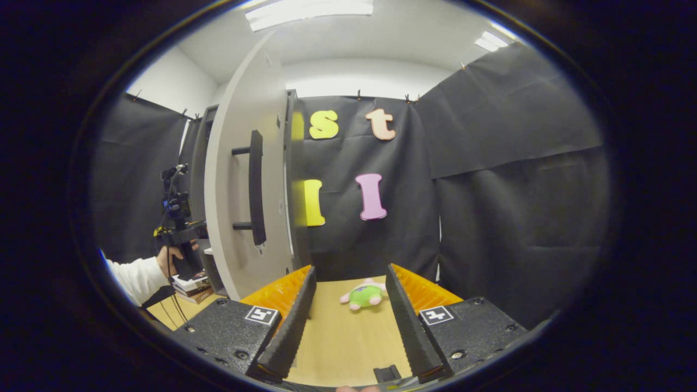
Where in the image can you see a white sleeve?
(139, 277)

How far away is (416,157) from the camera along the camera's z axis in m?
1.035

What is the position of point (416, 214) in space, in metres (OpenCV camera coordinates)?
(0.415, 0.102, 1.023)

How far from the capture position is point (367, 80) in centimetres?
109.3

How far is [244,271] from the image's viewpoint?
0.557ft

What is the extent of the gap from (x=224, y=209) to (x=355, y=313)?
0.738m

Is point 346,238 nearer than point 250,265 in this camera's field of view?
No

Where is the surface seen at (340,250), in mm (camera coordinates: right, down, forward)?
(-57, 343, 1002)

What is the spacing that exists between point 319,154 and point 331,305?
3.125 ft

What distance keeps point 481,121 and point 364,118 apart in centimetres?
74.9

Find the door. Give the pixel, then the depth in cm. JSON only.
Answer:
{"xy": [239, 185], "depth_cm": 19.3}

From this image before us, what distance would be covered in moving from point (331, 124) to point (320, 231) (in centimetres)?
77.0

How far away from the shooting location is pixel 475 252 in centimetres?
70.6

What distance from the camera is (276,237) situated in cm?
36.2

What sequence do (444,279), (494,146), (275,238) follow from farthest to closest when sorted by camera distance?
(444,279), (494,146), (275,238)

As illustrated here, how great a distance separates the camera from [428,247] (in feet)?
3.347

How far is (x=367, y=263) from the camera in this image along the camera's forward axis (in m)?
1.015

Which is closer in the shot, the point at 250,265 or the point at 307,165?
the point at 250,265

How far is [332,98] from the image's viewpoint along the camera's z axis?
105.4 centimetres

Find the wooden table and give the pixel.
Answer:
[343,337]
